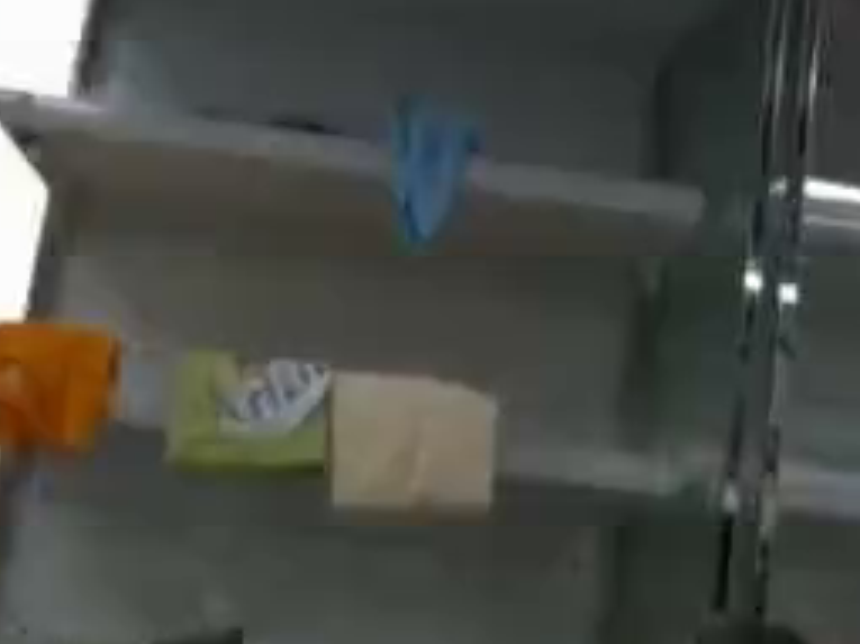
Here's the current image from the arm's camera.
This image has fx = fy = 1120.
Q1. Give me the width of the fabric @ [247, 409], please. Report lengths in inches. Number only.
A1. 4.7

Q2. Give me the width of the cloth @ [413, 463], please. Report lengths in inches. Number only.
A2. 7.4

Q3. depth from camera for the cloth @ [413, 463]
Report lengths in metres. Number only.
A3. 1.294

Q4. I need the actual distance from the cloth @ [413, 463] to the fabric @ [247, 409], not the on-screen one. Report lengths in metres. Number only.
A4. 0.200

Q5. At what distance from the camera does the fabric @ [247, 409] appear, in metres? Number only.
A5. 1.292

